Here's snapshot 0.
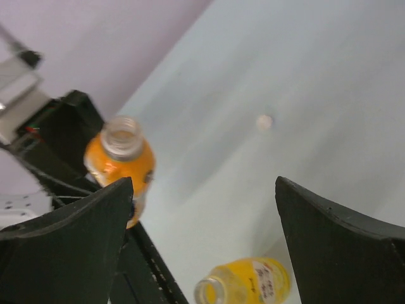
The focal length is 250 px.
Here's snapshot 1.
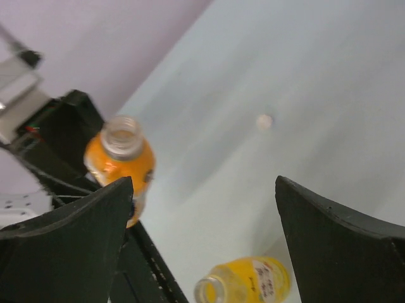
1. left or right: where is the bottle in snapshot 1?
left
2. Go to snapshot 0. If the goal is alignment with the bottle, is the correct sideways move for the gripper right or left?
left
